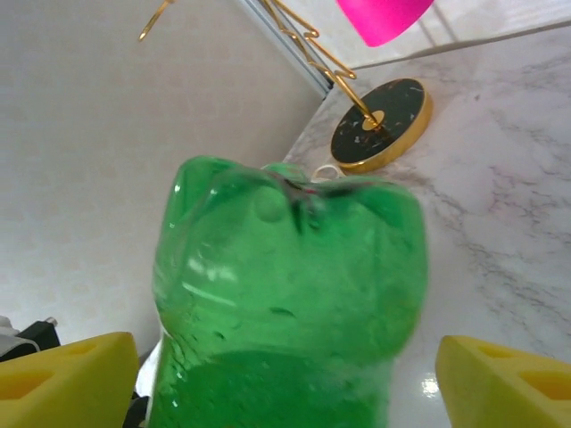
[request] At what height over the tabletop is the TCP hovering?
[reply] The tips are 223 mm up.
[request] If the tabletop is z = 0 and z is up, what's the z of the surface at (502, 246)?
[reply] It's 0 mm up.
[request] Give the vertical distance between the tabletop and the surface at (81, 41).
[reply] It's 366 mm up.
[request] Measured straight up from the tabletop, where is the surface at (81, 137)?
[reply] Its height is 290 mm.
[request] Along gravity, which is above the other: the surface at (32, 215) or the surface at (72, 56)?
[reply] It's the surface at (72, 56).
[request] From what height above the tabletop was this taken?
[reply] The camera is at 291 mm.
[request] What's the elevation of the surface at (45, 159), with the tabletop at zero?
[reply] Its height is 310 mm.
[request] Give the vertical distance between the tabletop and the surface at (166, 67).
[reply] It's 251 mm up.
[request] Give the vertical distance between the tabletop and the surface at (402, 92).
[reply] It's 20 mm up.
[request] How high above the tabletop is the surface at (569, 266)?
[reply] Its height is 0 mm.
